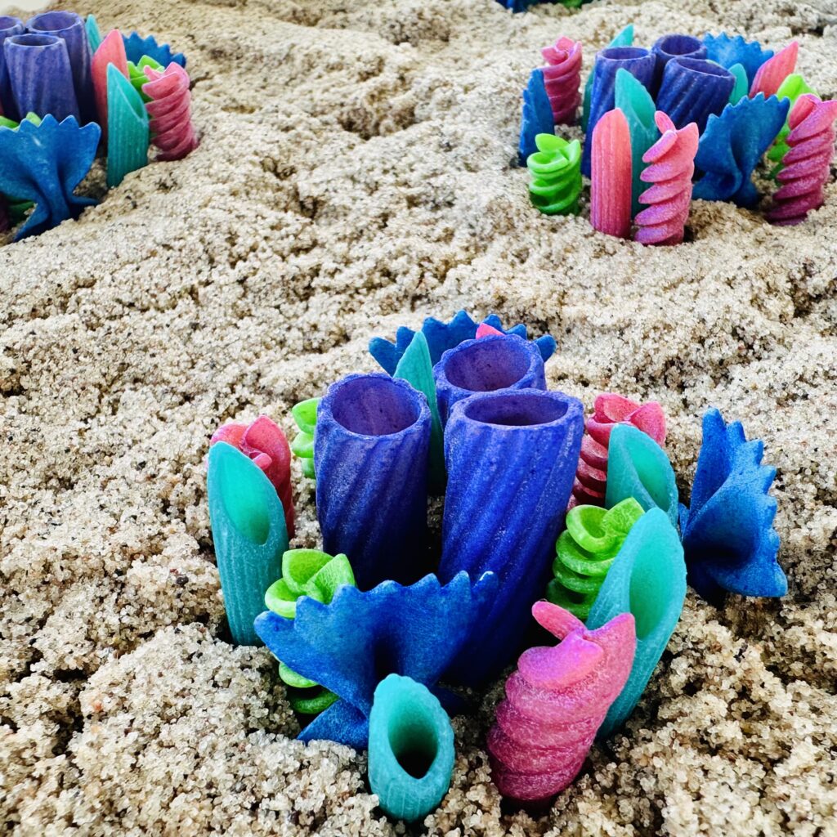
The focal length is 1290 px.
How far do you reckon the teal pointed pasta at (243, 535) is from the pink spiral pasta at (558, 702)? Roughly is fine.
~5 cm

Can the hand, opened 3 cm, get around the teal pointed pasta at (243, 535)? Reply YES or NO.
YES

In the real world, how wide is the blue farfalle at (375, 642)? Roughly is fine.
~3 cm

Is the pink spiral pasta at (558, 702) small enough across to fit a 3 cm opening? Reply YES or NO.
YES

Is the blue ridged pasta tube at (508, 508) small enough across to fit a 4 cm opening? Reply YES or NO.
YES

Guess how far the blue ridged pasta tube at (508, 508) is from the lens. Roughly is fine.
~19 cm

